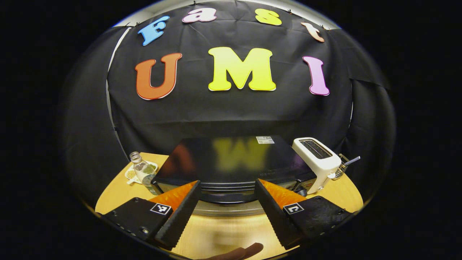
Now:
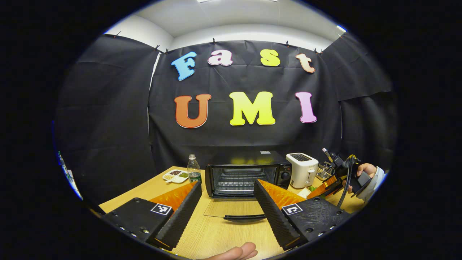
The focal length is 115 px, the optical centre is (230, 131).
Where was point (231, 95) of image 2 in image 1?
[211, 51]
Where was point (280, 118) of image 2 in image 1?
[283, 84]
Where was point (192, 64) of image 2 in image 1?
[162, 26]
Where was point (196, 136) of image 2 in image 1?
[163, 110]
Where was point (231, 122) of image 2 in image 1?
[211, 87]
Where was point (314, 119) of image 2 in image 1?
[326, 91]
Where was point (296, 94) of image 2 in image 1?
[303, 58]
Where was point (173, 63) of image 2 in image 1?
[140, 31]
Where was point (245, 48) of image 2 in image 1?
[235, 6]
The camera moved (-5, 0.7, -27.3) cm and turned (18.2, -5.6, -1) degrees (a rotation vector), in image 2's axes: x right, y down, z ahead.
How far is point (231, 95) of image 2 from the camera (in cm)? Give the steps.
Match in image 1: (211, 51)
Lens distortion: too large to triangulate
Depth ≈ 88.0 cm
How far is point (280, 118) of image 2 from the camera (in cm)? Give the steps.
Match in image 1: (283, 84)
Lens distortion: too large to triangulate
Depth ≈ 84.6 cm
